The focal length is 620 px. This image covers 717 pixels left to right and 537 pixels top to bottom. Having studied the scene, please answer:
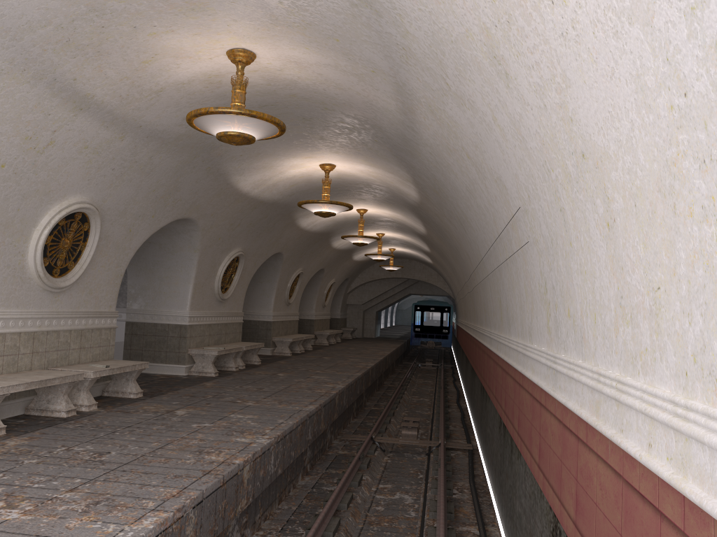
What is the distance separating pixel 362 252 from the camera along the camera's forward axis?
25053mm

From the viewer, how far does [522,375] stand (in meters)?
5.32

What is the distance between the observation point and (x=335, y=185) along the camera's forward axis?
12992 millimetres

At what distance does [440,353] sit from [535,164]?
34.6 meters

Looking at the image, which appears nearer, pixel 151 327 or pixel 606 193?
pixel 606 193

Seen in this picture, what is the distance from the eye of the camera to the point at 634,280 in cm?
216

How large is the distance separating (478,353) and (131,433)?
6.97m

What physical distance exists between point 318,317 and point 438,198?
15606 millimetres

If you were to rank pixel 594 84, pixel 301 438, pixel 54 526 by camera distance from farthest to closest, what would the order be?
pixel 301 438 → pixel 54 526 → pixel 594 84

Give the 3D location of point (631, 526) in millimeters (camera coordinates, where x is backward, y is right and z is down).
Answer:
(-2228, 978, 928)

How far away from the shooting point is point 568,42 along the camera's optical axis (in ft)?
7.33

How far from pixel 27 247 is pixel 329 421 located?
5.20 metres

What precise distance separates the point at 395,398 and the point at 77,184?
1121 centimetres

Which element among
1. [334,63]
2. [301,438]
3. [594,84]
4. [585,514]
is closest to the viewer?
[594,84]

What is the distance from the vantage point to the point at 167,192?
370 inches

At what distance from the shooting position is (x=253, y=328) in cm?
1804

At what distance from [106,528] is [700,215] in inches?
148

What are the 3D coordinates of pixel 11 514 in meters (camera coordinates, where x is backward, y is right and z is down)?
(-4.02, -2.24, 1.59)

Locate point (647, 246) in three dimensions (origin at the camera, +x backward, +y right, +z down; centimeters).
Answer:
(-199, 93, -7)

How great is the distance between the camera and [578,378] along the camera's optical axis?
3.02m

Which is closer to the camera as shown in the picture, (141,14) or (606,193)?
(606,193)

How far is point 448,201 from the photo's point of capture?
8.81 m

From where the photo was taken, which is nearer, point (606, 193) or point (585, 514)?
point (606, 193)
